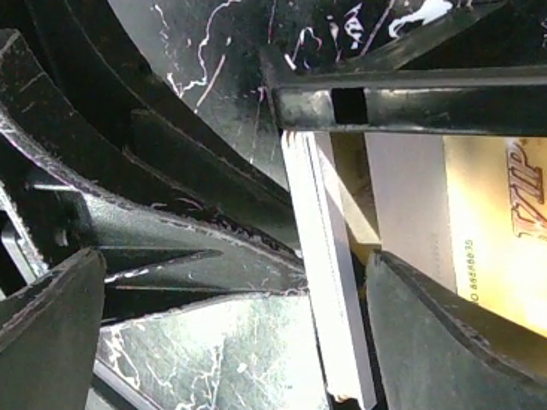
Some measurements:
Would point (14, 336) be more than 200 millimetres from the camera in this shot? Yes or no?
no
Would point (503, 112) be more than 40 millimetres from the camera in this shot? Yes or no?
yes
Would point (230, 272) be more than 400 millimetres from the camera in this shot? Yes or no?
no
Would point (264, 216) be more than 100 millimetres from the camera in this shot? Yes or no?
yes
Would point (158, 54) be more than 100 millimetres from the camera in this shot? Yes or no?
yes
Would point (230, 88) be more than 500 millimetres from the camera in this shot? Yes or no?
no
